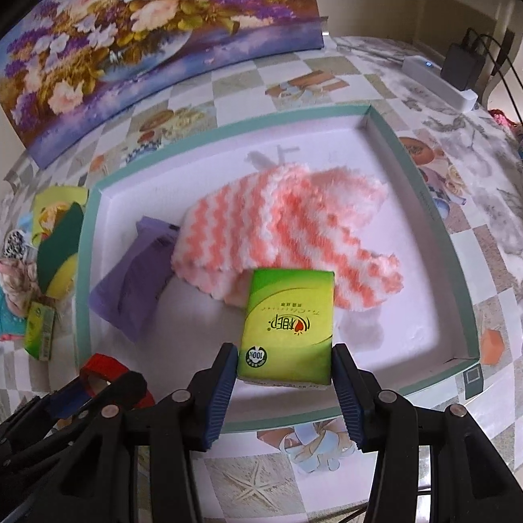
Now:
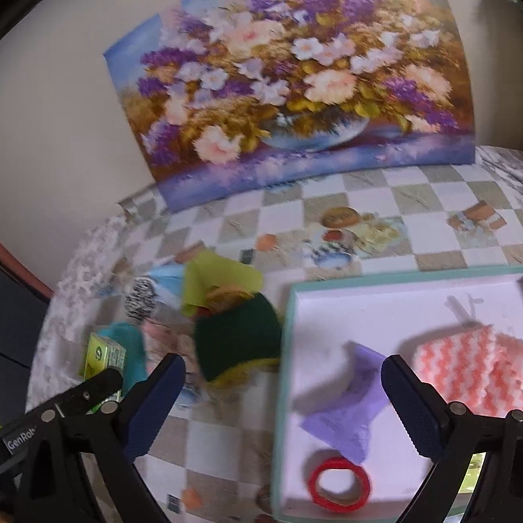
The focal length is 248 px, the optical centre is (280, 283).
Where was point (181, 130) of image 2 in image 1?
[38, 95]
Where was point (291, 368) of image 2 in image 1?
[92, 258]
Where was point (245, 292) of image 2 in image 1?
[63, 205]
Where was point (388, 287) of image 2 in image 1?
[176, 158]
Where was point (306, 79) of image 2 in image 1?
[132, 16]
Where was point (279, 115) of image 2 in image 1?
[110, 54]
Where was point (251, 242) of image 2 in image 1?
[87, 167]
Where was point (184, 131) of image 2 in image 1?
[40, 95]
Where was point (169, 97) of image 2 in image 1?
[27, 71]
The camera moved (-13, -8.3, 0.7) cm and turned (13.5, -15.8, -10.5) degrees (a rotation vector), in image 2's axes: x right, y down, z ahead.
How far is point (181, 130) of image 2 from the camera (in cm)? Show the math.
Same point in image 1: (38, 95)
Lens distortion: too large to triangulate
Depth ~ 34.2 cm
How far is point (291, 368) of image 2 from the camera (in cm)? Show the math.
Same point in image 1: (92, 258)
Lens distortion: too large to triangulate
Depth ~ 22.7 cm
